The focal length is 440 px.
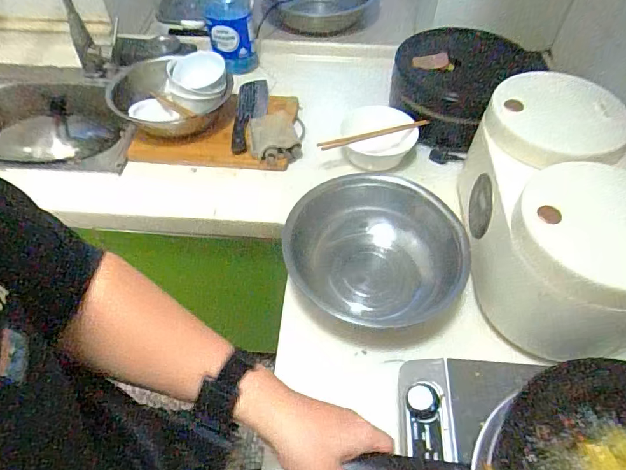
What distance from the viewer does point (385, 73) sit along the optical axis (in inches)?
46.48

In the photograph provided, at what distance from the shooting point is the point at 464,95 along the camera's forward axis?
0.892 metres

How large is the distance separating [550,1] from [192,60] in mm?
908

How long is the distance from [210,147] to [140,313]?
2.150ft

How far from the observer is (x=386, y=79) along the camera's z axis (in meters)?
1.181

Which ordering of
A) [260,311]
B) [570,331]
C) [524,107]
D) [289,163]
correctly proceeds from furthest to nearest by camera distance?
1. [260,311]
2. [289,163]
3. [524,107]
4. [570,331]

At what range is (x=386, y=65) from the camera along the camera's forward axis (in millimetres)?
1191

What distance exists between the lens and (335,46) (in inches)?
48.14

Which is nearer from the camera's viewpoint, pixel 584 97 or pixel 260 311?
pixel 584 97

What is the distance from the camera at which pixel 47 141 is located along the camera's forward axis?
1.011 metres

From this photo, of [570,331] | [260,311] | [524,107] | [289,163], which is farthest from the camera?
[260,311]

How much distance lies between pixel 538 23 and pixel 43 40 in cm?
138.6

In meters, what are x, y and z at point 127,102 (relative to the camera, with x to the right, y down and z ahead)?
(-0.426, -0.303, 1.006)

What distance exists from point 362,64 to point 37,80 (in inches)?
36.85

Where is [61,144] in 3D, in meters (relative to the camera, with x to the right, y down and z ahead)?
(-0.587, -0.210, 1.021)

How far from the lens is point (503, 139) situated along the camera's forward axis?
67.5 centimetres

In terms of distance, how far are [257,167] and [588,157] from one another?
61.0 cm

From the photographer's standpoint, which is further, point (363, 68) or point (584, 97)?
point (363, 68)

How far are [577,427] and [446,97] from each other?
65.4 centimetres

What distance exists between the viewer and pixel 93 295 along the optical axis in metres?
0.366

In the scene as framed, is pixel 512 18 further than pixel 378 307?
Yes

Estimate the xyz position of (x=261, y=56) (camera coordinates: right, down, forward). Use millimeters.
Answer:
(-145, -500, 1227)

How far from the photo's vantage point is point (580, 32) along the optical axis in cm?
113.5
